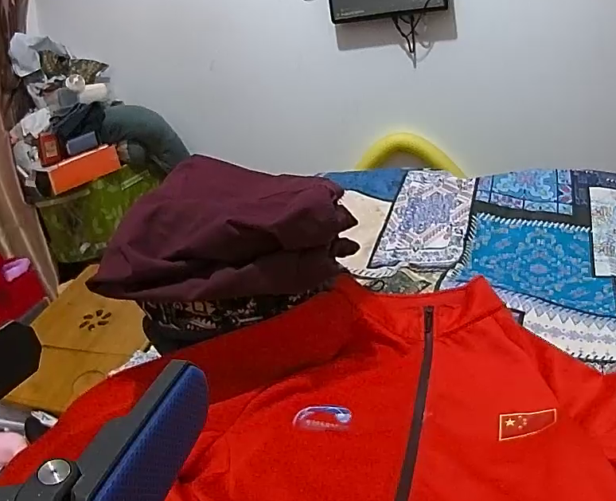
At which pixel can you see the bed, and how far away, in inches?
(546, 245), 29 inches
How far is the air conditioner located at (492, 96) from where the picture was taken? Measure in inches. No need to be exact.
This photo doesn't show any air conditioner.
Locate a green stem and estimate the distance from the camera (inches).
I can't see the green stem here.
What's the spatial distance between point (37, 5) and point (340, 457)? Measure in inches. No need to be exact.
Approximately 89 inches.
